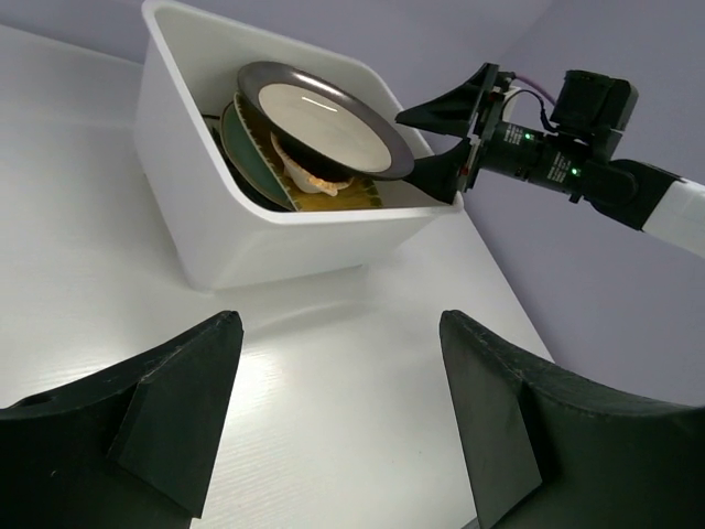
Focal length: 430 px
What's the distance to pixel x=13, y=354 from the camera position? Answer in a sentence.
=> It's roughly 33.0 centimeters from the lens.
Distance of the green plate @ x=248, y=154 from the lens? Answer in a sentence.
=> The camera is 45.9 centimeters from the green plate @ x=248, y=154.
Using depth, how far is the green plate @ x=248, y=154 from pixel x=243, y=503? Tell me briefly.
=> roughly 33.7 centimeters
